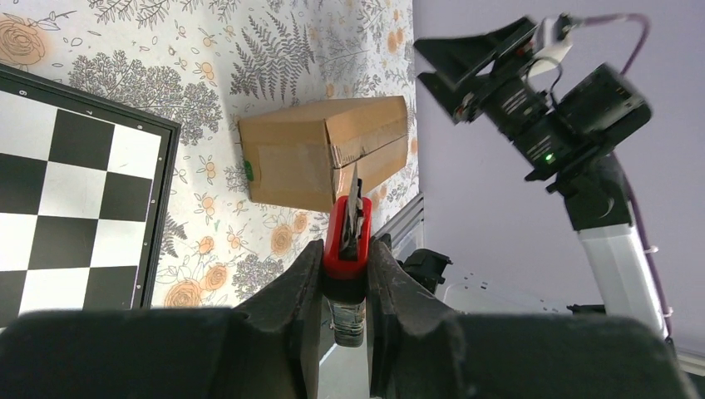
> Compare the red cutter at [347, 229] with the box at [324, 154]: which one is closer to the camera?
Looks like the red cutter.
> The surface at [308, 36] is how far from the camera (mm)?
Estimated at 472 mm.
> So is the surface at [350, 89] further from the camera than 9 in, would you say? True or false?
true
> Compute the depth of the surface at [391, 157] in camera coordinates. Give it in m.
Roughly 0.446 m from the viewpoint.
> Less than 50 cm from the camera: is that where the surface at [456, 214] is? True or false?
false
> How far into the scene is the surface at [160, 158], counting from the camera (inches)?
Around 11.7 in.
